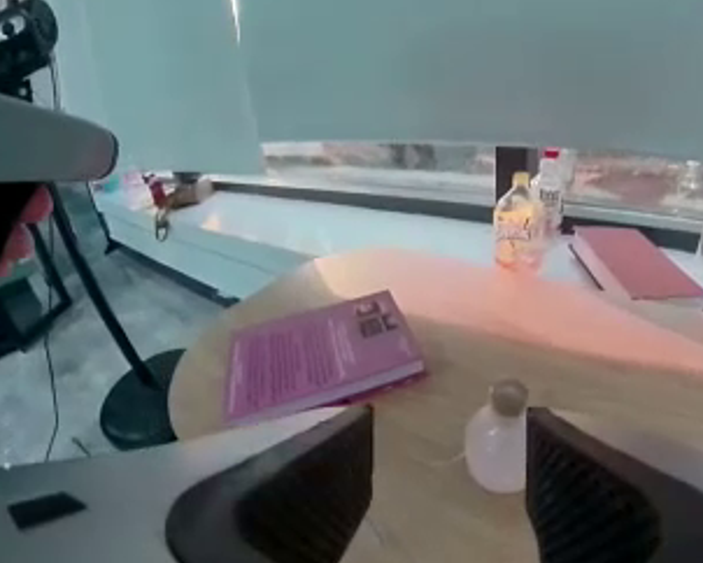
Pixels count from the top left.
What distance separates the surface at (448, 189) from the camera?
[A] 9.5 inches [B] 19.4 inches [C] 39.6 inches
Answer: [C]
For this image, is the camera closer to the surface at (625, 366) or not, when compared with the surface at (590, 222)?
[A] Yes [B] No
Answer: [A]
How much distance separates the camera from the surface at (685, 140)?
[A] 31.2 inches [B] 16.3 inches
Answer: [B]
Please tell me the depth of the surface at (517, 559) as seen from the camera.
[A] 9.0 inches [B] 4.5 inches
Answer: [A]
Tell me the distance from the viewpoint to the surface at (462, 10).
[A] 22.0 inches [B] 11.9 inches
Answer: [A]
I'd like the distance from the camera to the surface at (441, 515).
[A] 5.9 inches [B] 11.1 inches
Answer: [B]
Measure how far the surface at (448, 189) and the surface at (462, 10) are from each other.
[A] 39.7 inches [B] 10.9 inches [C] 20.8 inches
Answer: [C]
